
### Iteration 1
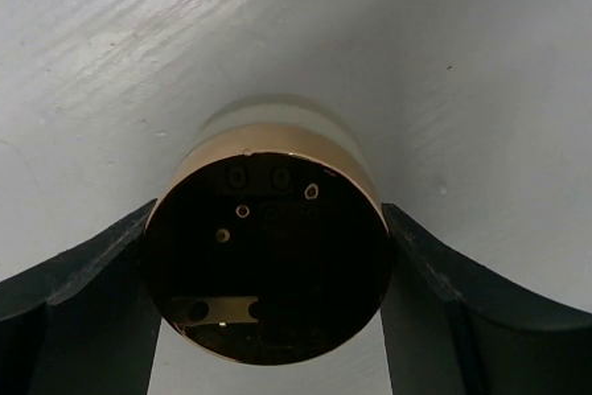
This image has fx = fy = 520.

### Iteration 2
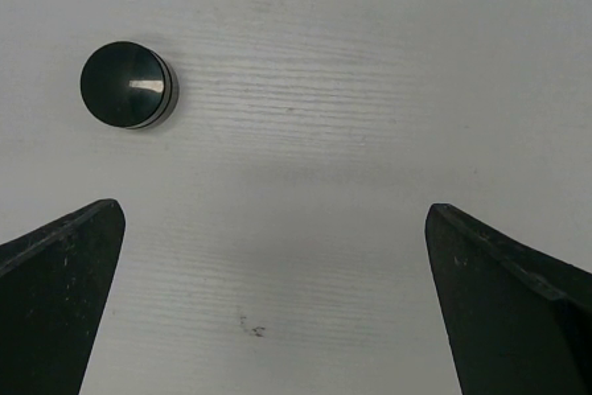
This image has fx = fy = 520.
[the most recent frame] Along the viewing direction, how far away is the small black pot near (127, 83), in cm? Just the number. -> 26.7
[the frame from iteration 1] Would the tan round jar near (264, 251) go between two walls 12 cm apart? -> Yes.
